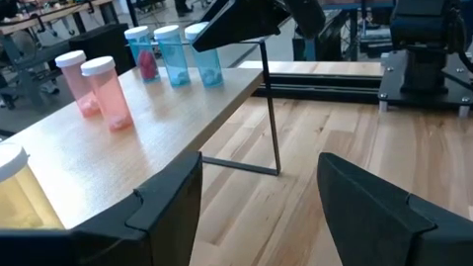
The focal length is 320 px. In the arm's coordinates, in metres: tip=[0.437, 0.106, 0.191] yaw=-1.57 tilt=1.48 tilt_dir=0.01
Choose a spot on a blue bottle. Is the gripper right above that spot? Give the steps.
Blue bottle: at (168, 34)
Where the gripper would land: below the picture
Error right in the picture ≈ -0.080 m
Error up in the picture ≈ 0.240 m
Picture right, in the arm's axes = (cos(yaw), sin(yaw)) = (cos(-1.57), sin(-1.57)) = (0.001, -1.000)
Picture up, in the arm's axes = (-sin(yaw), cos(yaw)) = (1.000, 0.001)
Move = error right × picture right + error up × picture up = -0.080 × (0.001, -1.000) + 0.240 × (1.000, 0.001) = (0.240, 0.080) m
Goal = tip + move = (0.437, 0.106) + (0.240, 0.080) = (0.677, 0.186) m
Length of the move = √(0.240² + 0.080²) = 0.253 m
Lined up (within 0.02 m)? 0.253 ≥ 0.02, so no
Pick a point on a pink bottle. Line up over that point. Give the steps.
Pink bottle: at (98, 70)
Where the gripper would land: below the picture
Error right in the picture ≈ -0.123 m
Error up in the picture ≈ 0.158 m
Picture right, in the arm's axes = (cos(yaw), sin(yaw)) = (cos(-1.57), sin(-1.57)) = (0.001, -1.000)
Picture up, in the arm's axes = (-sin(yaw), cos(yaw)) = (1.000, 0.001)
Move = error right × picture right + error up × picture up = -0.123 × (0.001, -1.000) + 0.158 × (1.000, 0.001) = (0.158, 0.123) m
Goal = tip + move = (0.437, 0.106) + (0.158, 0.123) = (0.595, 0.229) m
Length of the move = √(0.158² + 0.123²) = 0.200 m
Lined up before moving (within 0.02 m)? 0.200 ≥ 0.02, so no
